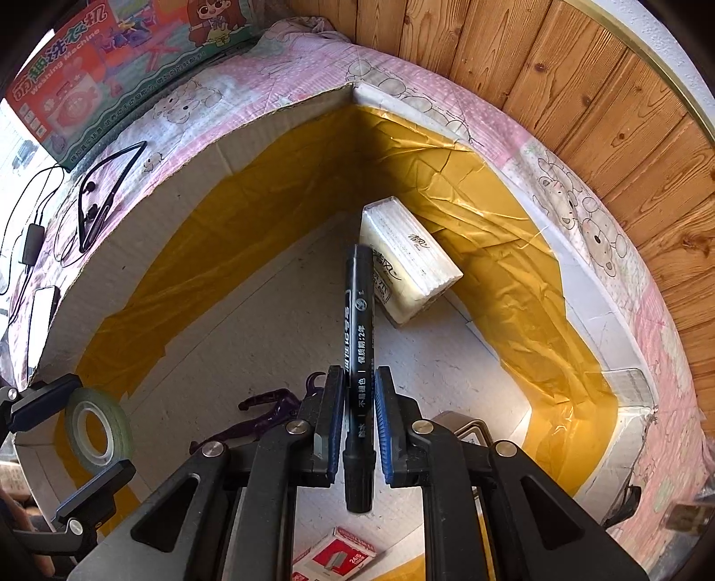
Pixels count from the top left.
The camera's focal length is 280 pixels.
Which is farther away in this picture, the black marker located at 359,358 or the spot at pixel 391,89? the spot at pixel 391,89
What's the 3D distance the tissue pack located at 409,264 to the black marker located at 359,358? 2 in
Quick check: how far is the spot at pixel 391,89 from the spot at pixel 310,138? 9 in
